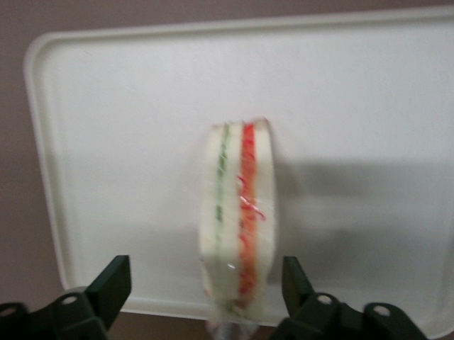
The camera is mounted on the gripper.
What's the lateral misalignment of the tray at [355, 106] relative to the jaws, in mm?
Just about 112 millimeters right.
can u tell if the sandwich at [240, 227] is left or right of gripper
From what I can see, right.
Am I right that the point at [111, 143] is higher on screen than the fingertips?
Yes.
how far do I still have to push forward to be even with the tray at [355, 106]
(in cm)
Still 6.9 centimeters.
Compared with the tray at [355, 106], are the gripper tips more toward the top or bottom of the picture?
The gripper tips are nearer the bottom of the picture than the tray at [355, 106].
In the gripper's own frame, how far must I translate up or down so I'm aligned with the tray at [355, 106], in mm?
The gripper should go 95 millimeters up.
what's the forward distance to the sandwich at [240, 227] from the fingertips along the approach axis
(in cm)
It's 1.4 centimeters.
